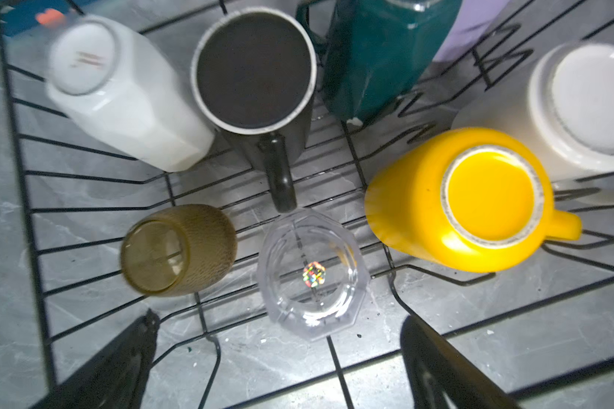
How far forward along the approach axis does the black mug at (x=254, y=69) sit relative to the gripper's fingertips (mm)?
107 mm
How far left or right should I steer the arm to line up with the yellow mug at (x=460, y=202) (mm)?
Right 99 mm
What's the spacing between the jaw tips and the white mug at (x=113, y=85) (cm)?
15.2 cm
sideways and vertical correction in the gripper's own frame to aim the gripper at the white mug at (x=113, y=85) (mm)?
Left 94 mm, up 74 mm
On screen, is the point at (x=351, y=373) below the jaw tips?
Yes
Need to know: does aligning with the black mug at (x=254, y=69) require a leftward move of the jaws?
Yes
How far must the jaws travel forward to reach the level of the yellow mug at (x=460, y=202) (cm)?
5.3 cm
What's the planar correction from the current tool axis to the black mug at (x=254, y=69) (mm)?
Left 13 mm, up 81 mm
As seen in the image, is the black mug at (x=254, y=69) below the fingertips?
No
